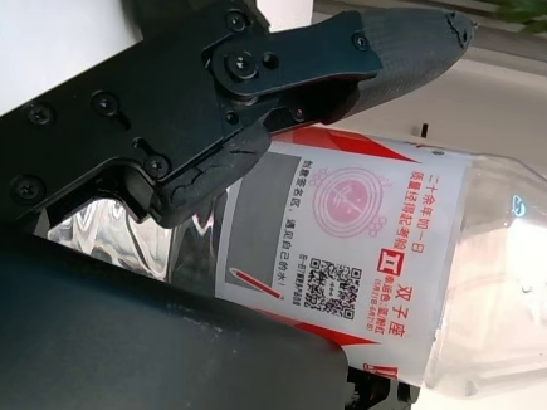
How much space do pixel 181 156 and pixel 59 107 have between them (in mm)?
18

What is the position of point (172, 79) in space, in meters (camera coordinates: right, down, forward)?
(-0.016, -0.020, 0.079)

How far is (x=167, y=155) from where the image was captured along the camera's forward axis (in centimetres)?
7.7

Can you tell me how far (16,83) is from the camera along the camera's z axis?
0.275 m

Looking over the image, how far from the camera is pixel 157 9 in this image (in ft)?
1.013

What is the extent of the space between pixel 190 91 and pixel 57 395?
4.8 cm

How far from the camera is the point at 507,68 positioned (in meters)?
1.767

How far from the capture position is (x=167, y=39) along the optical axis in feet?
0.265

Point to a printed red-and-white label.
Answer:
(327, 242)

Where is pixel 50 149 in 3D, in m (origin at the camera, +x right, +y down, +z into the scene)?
(-0.031, -0.008, 0.071)

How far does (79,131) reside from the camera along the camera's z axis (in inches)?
2.86

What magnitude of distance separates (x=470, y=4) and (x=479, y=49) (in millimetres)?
174

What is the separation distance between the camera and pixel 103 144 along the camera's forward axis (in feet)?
0.241

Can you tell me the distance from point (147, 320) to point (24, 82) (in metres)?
0.261

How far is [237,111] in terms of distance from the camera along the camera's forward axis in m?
0.083
